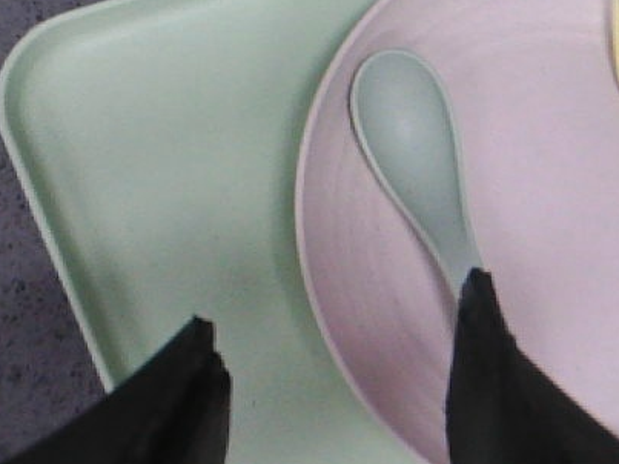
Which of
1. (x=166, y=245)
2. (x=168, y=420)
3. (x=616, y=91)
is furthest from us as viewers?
(x=616, y=91)

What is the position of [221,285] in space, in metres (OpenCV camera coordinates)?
(-0.030, 0.018, 0.264)

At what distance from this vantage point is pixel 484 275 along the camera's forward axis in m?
0.134

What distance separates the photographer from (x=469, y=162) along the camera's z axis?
0.282 metres

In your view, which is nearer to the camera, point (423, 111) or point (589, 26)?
point (423, 111)

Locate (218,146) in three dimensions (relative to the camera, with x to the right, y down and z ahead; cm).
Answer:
(-3.2, -3.1, 27.2)

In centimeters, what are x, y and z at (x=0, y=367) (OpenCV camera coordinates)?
(-10.0, 4.4, 25.6)

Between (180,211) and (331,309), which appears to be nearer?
(331,309)

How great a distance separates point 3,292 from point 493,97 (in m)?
0.189

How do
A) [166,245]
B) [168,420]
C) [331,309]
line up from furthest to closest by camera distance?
1. [166,245]
2. [331,309]
3. [168,420]

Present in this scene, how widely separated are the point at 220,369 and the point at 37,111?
183mm

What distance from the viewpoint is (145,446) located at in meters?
0.084

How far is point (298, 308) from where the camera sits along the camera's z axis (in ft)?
0.873

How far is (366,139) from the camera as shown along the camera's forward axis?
0.262 m

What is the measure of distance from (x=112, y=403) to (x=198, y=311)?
0.170 metres

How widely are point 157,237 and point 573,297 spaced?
0.153 meters

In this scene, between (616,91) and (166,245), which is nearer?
(166,245)

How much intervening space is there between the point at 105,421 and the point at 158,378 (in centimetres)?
1.2

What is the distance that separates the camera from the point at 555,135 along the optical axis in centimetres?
28.9

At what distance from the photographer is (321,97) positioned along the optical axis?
0.247m

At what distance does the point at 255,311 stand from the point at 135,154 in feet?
0.228

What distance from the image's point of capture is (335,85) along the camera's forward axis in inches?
9.96

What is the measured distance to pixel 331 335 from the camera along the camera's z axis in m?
0.238
